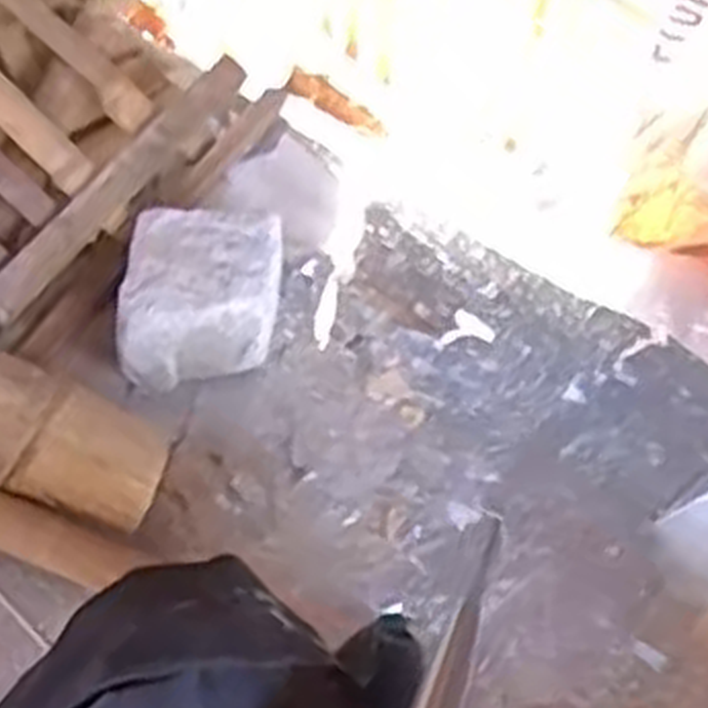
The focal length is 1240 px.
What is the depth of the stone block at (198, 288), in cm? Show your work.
Edge pixels: (163, 207), (163, 392)
Actual span ≈ 14.4 cm
Span in the image = 392 − 207 = 185 px
Depth = focal length × actual span ÷ span in the image = 1240 × 14.4 ÷ 185 = 96.5 cm
